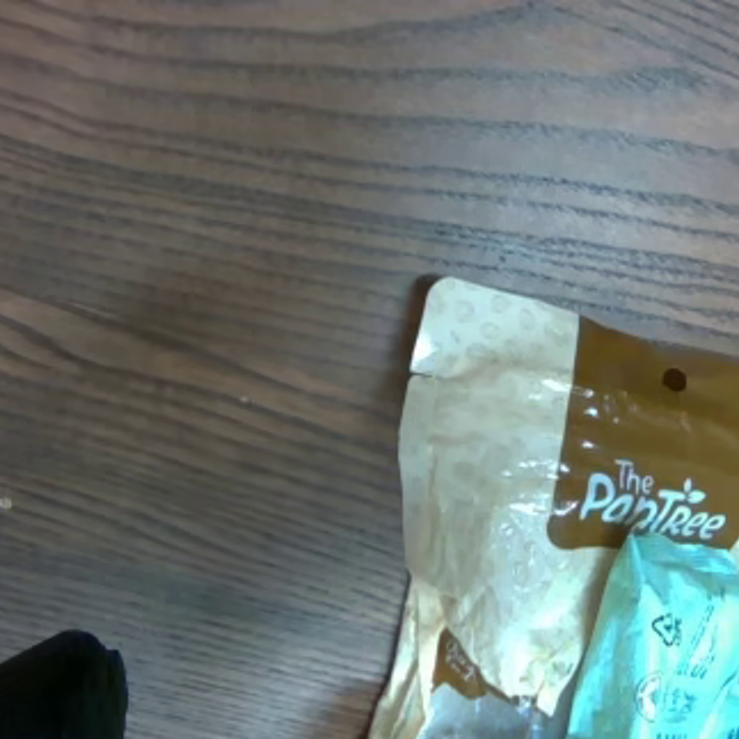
Query: If the small teal pack at [696, 648] were shoved to the left across the picture, would it head toward the middle or the edge?
Result: The middle.
Query: After turning the picture upside down, would the small teal pack at [696, 648] end up nearer the bottom edge than the tan pouch at [591, 433]?
Result: No.
Query: If the robot collected items in top-down order as shown in the photo, which of the tan pouch at [591, 433] or the small teal pack at [696, 648] would be collected later?
Result: The small teal pack.
Query: If you stood behind the camera looking the way it points, which hand would be on the side of the small teal pack at [696, 648]: right or left?
Result: Right.
